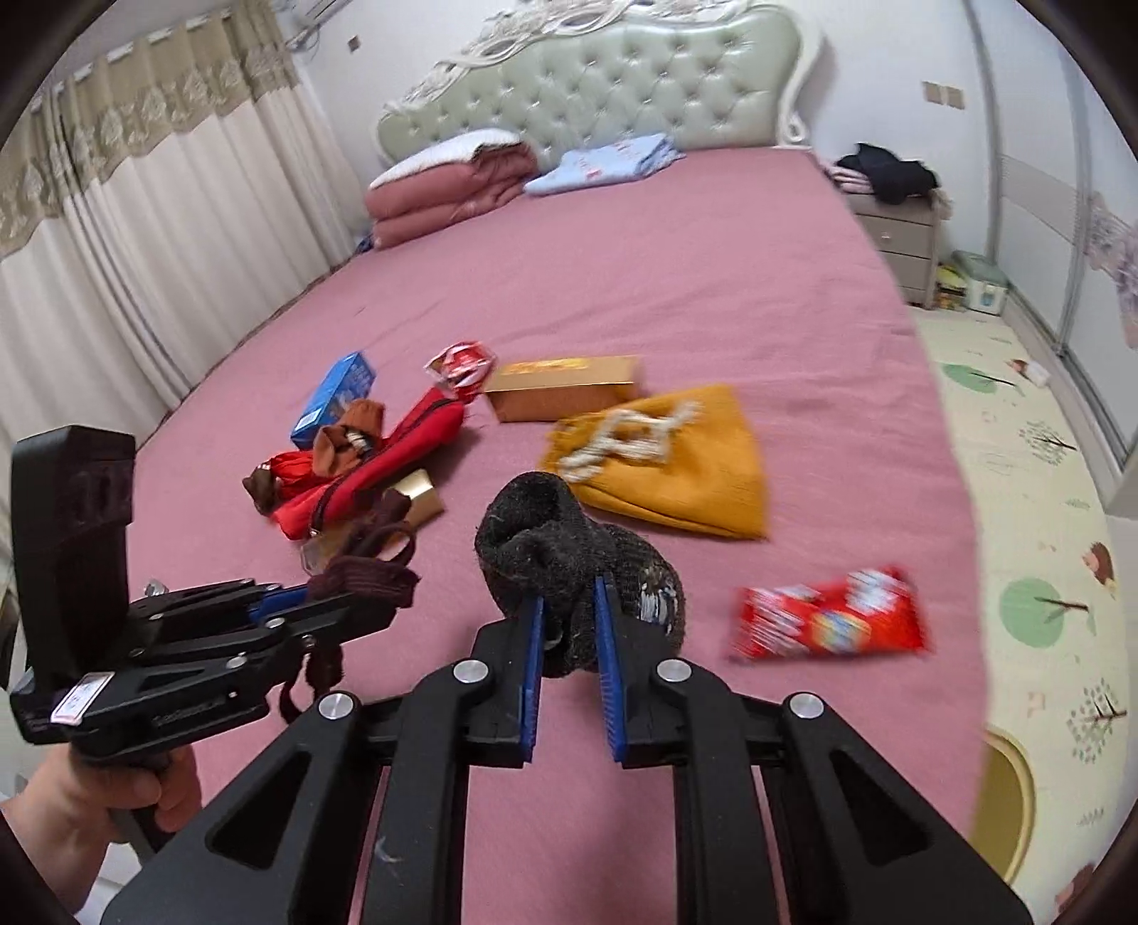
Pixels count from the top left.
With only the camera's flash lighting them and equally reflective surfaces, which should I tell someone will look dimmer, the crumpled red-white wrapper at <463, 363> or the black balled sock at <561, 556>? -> the crumpled red-white wrapper
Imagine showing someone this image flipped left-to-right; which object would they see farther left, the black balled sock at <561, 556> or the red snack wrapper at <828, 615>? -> the red snack wrapper
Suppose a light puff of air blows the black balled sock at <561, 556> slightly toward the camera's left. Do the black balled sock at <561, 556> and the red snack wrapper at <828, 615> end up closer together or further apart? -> further apart
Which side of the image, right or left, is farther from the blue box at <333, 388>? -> right
